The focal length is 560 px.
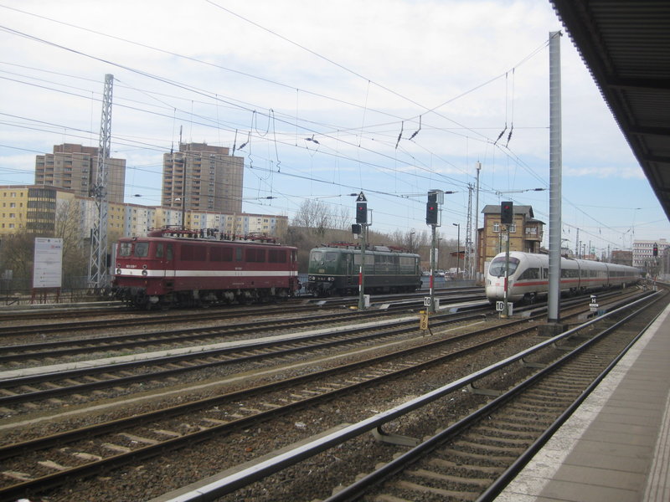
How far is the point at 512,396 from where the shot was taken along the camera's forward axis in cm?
969

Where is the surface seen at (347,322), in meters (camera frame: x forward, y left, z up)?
(21.27, -0.46, -2.74)

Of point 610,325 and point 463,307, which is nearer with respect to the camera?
point 610,325

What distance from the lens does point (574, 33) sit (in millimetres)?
7551

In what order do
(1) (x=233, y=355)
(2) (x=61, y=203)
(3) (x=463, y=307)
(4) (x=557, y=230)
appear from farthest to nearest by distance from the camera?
(2) (x=61, y=203), (3) (x=463, y=307), (4) (x=557, y=230), (1) (x=233, y=355)

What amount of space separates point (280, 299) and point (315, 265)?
13.6 feet

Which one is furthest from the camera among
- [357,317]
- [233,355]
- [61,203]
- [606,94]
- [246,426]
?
[61,203]

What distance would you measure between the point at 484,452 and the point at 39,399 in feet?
22.8

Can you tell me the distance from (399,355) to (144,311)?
44.2 feet

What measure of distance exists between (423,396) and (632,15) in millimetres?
5684

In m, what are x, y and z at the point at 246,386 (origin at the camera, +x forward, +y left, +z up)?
(10.13, 1.61, -2.48)

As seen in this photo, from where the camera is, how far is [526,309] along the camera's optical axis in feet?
101

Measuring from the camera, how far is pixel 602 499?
4805 mm

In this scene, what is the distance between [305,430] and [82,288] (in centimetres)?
2649

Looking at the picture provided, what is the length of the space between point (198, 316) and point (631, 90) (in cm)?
1629

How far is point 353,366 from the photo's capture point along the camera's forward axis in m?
11.9

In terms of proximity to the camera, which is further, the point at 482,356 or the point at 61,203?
the point at 61,203

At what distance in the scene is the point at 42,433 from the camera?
7242mm

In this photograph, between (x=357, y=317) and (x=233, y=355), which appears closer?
(x=233, y=355)

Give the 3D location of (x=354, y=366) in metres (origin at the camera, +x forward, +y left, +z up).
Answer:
(11.97, -0.42, -2.50)

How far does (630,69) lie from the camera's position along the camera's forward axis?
9211 mm

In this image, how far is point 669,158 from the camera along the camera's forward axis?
553 inches

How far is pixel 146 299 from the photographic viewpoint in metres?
22.9
